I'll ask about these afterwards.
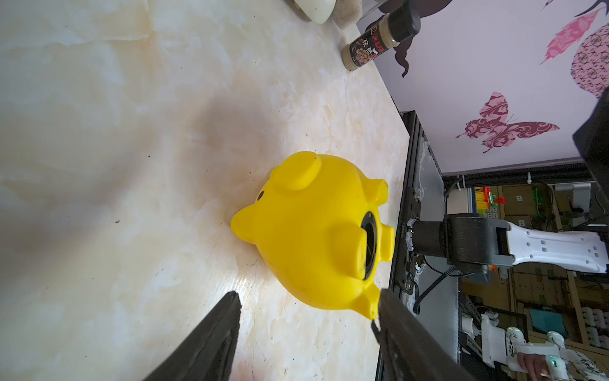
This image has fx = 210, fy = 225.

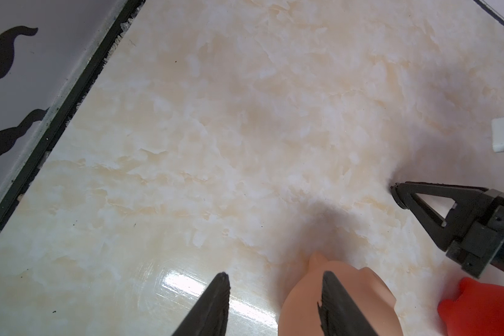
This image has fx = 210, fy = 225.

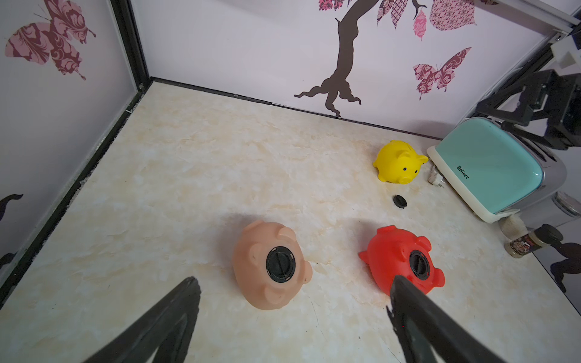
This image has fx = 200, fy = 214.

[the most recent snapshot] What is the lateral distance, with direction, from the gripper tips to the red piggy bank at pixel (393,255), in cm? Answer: 17.2 centimeters to the right
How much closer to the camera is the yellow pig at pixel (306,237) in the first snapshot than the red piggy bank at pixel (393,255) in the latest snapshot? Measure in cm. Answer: 21.3 centimeters
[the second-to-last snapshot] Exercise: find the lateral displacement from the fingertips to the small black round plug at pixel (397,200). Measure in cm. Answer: 16.7 centimeters to the right
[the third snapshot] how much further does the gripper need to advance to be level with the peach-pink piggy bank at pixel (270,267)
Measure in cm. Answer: about 12.9 centimeters
